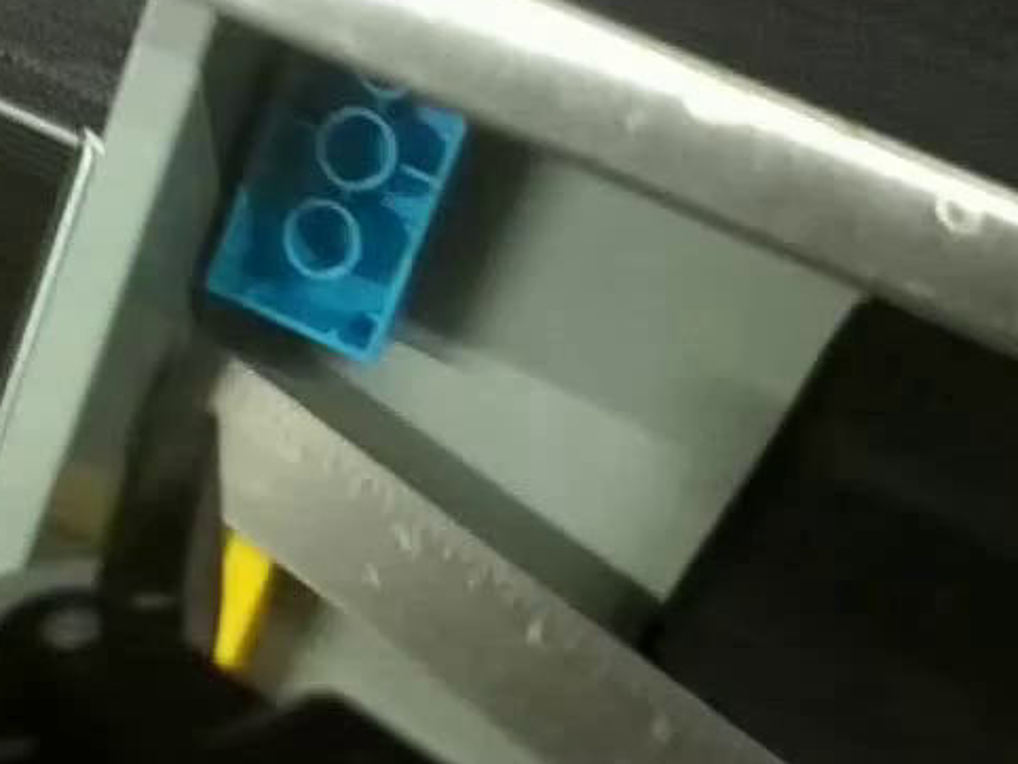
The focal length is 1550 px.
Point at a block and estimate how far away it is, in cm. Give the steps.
Location: (338, 205)
Edge pixels: (243, 174), (422, 244)
Apparent span = sqrt((422 - 243)^2 + (244 - 174)^2) = 192 px
Real span ≈ 3.1 cm
Depth = focal length * real span / apparent span = 1550 * 3.1 / 192 = 25.0 cm
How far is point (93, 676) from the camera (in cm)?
10.8
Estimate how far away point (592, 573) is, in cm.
26.4
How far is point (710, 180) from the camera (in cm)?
19.1
